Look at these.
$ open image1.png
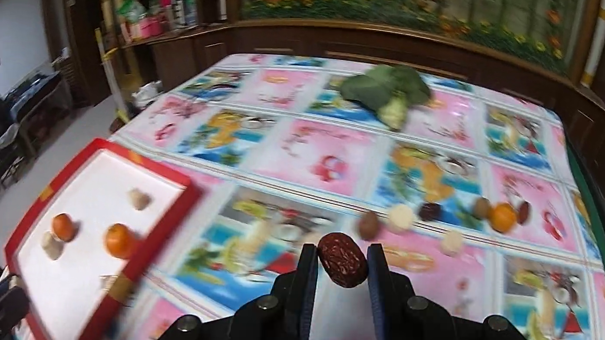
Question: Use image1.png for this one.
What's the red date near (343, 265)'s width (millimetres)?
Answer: 18 millimeters

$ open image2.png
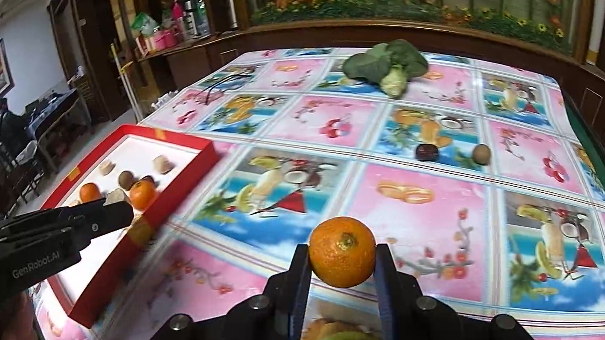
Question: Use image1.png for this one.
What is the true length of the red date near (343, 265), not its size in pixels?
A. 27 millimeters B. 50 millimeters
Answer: A. 27 millimeters

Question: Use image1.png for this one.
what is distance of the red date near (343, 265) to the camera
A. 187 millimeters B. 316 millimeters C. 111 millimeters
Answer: C. 111 millimeters

